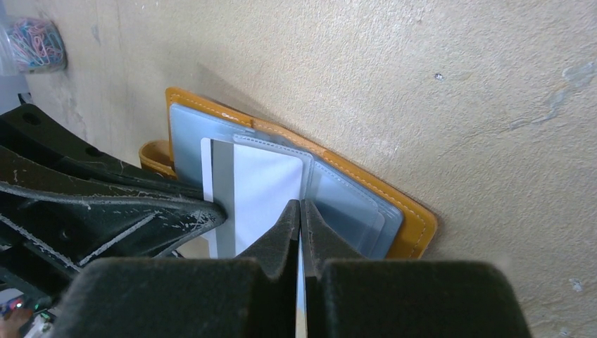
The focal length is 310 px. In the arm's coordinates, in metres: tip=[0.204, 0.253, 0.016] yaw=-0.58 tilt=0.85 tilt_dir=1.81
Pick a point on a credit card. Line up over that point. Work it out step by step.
Credit card: at (264, 189)
Going straight down, the gripper lands at: (314, 198)
Error right in the image ≈ -0.018 m
Error up in the image ≈ 0.005 m
Image right, in the arm's axes = (cos(yaw), sin(yaw)) = (cos(-0.58), sin(-0.58)) = (0.836, -0.548)
Image up, in the arm's axes = (-sin(yaw), cos(yaw)) = (0.548, 0.836)
Move = error right × image right + error up × image up = -0.018 × (0.836, -0.548) + 0.005 × (0.548, 0.836) = (-0.012, 0.014) m
New position = tip + move = (0.204, 0.253) + (-0.012, 0.014) = (0.192, 0.267) m
Distance to move = √((-0.012)² + 0.014²) = 0.018 m
Lined up already (within 0.02 m)? 0.018 < 0.02, so yes
